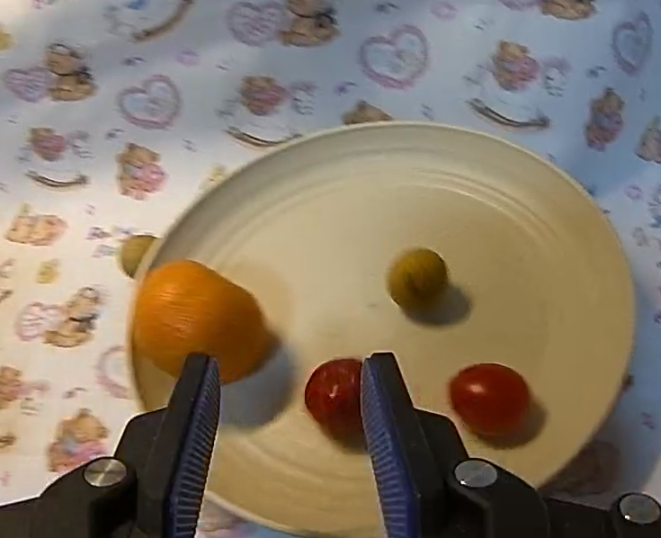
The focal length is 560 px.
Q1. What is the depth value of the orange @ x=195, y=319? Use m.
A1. Roughly 0.180 metres

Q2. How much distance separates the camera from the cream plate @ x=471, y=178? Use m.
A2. Roughly 0.247 metres

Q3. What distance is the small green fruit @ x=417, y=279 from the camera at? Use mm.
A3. Roughly 210 millimetres

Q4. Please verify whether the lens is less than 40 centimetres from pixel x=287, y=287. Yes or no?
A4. Yes

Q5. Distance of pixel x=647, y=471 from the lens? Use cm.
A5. Roughly 16.8 centimetres

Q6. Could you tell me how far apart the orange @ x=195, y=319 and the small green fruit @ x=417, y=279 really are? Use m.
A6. Roughly 0.085 metres

